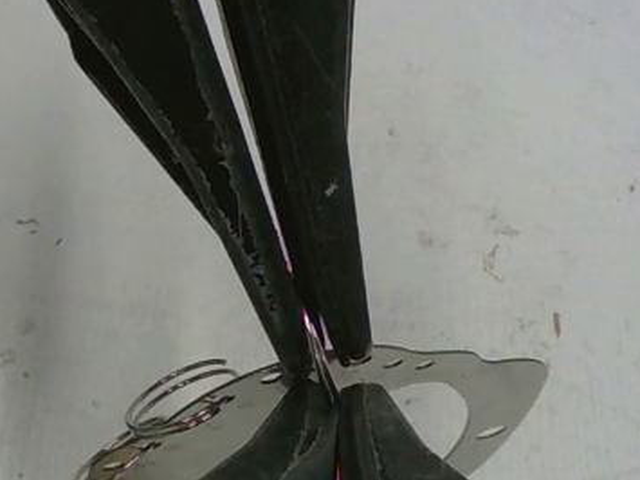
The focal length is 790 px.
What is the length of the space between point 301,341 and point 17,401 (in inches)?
8.39

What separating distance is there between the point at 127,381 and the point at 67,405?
0.02m

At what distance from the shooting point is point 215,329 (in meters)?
0.33

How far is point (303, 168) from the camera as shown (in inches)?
4.31

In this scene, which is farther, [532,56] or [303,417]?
[532,56]

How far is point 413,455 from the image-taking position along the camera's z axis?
0.10m

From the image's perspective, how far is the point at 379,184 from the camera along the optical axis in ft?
1.24

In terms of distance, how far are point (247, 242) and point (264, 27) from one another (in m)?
0.03

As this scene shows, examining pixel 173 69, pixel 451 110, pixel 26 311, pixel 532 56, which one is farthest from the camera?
pixel 532 56

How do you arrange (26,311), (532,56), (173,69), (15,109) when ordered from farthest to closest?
(532,56) → (15,109) → (26,311) → (173,69)

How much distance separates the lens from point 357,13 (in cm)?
43.4

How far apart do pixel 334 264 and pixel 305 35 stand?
33mm

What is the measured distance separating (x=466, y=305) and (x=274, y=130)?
0.857ft

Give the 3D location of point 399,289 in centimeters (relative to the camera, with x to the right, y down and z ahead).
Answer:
(3.6, 2.3, 35.2)

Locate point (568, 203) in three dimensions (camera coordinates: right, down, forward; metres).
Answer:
(0.126, -0.018, 0.394)

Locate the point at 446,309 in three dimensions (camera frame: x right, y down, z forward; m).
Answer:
(0.057, 0.032, 0.351)

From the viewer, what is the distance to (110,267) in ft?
1.10

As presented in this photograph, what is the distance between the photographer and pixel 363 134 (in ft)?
1.29

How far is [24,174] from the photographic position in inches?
13.77

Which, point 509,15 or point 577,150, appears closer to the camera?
point 577,150

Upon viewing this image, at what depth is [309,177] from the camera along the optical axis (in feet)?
0.36

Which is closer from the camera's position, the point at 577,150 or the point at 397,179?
the point at 397,179

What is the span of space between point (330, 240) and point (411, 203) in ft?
0.88
